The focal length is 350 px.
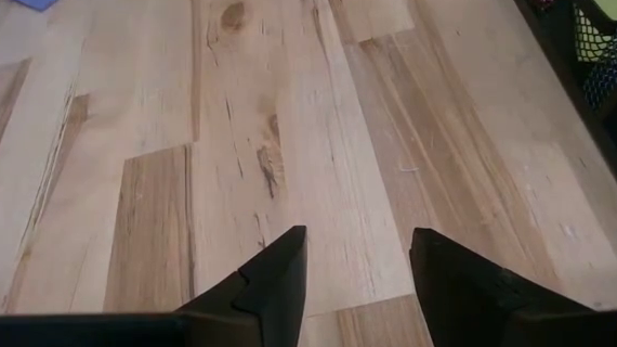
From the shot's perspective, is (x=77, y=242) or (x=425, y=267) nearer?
(x=425, y=267)

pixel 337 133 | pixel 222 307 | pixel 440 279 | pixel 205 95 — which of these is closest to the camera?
pixel 222 307

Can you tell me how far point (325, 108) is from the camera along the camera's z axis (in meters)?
0.187

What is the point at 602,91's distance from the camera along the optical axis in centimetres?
14.4

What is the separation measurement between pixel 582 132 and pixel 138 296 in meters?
0.207

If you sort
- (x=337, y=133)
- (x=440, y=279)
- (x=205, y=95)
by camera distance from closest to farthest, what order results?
1. (x=440, y=279)
2. (x=337, y=133)
3. (x=205, y=95)

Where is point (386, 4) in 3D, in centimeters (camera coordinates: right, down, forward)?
(4.9, -10.5, 22.0)

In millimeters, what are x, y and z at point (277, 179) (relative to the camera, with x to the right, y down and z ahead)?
(-14, 3, 171)

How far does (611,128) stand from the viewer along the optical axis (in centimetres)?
14.3

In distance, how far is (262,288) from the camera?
0.223 ft

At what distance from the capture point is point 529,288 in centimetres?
6.4

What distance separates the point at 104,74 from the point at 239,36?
3.73 inches

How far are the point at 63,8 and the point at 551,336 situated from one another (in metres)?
0.382

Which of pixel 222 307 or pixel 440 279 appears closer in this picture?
pixel 222 307

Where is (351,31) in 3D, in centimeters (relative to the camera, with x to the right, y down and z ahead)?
(2.6, -8.5, 21.4)

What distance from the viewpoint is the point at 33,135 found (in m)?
0.229

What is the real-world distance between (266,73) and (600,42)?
170mm

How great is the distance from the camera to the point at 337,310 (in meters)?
0.134

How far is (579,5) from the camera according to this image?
0.172 meters

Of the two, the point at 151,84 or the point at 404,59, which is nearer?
the point at 404,59

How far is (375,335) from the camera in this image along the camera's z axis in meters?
0.127

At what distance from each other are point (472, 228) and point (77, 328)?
0.135 m

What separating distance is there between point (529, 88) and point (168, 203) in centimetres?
18.5
